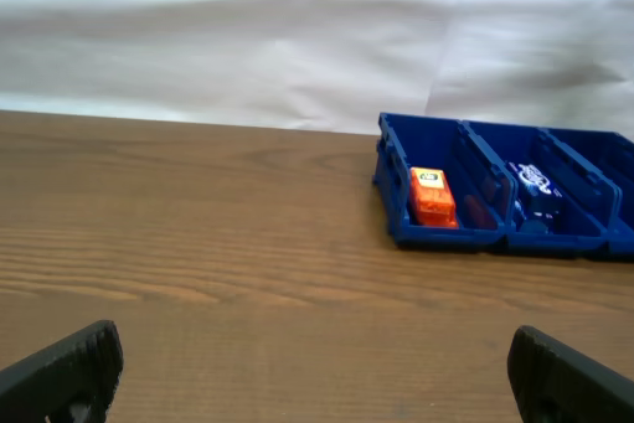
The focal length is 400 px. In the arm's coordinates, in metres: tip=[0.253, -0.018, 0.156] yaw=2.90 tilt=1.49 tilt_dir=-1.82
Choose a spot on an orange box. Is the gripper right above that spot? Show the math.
Orange box: at (432, 200)
Where the gripper would land: below the picture
Error right in the picture: about 0.117 m
Error up in the picture: about 0.279 m
Picture right, in the arm's axes = (cos(yaw), sin(yaw)) = (cos(2.90), sin(2.90)) = (-0.971, 0.239)
Picture up, in the arm's axes = (-sin(yaw), cos(yaw)) = (-0.239, -0.971)
Move = error right * picture right + error up * picture up = 0.117 * (-0.971, 0.239) + 0.279 * (-0.239, -0.971) = (-0.180, -0.243) m
New position = tip + move = (0.253, -0.018) + (-0.180, -0.243) = (0.073, -0.261) m
Distance to move = sqrt((-0.180)^2 + (-0.243)^2) = 0.302 m
Lined up (within 0.02 m)? 0.302 >= 0.02, so no
